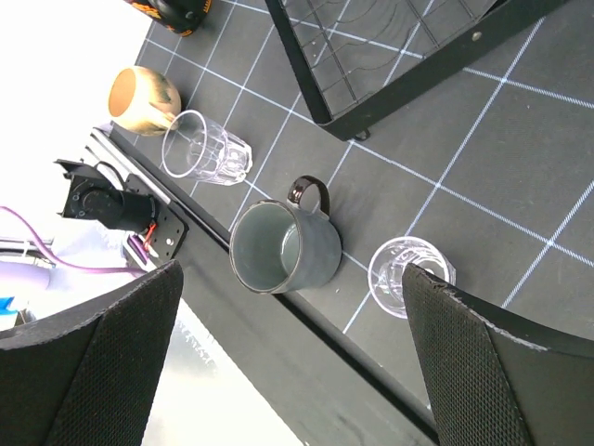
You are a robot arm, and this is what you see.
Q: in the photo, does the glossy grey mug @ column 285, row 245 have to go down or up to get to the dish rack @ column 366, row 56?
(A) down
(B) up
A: B
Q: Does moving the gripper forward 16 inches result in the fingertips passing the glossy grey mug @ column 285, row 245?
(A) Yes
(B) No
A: A
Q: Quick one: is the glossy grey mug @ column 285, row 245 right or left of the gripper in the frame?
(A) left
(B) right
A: A
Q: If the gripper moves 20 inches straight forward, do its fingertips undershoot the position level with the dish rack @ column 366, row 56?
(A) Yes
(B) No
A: B
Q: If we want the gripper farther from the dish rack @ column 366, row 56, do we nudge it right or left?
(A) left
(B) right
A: A
